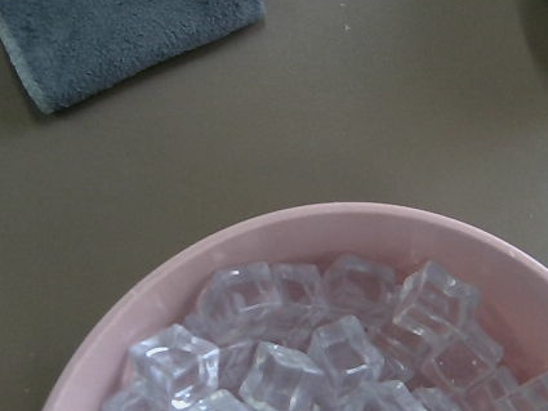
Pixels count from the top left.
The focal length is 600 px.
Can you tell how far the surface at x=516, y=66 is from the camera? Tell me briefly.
Around 0.306 metres.
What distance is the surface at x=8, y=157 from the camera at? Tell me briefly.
0.299 metres or so.
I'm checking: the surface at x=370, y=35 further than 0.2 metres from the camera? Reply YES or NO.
YES
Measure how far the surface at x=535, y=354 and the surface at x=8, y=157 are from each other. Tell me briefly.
About 0.254 metres apart.
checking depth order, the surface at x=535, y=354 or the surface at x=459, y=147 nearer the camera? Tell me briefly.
It's the surface at x=535, y=354.
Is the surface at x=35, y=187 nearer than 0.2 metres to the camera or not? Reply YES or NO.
NO
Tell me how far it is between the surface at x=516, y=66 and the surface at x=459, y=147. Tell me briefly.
~0.055 metres
